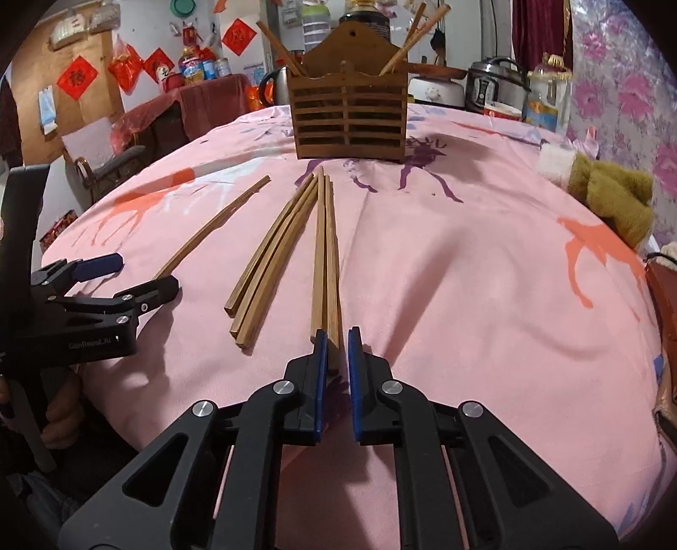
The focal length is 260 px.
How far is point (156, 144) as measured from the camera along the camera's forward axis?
1.631 m

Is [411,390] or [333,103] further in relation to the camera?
[333,103]

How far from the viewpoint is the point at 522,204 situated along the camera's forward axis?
0.209 meters

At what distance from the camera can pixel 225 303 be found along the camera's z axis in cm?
15.0

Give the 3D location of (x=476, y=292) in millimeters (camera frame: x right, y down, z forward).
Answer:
(82, 13, 140)

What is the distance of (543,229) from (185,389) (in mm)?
288

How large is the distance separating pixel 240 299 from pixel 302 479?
0.108m

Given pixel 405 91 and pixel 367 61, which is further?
pixel 367 61

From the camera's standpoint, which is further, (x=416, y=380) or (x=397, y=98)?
(x=397, y=98)

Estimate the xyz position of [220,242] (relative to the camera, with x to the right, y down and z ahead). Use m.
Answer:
(-0.099, -0.024, 0.200)

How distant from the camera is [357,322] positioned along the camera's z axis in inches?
5.19

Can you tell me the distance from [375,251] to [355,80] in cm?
21.3

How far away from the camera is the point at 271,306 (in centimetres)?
14.6

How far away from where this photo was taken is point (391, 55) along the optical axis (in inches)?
9.55

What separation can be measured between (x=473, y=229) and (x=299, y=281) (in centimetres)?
13.5

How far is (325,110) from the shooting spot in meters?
0.270

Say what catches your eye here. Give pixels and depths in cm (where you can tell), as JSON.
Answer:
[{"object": "olive plush toy", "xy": [609, 191]}, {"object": "slatted wooden holder", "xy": [349, 123], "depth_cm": 27.6}]

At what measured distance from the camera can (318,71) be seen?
0.274 meters
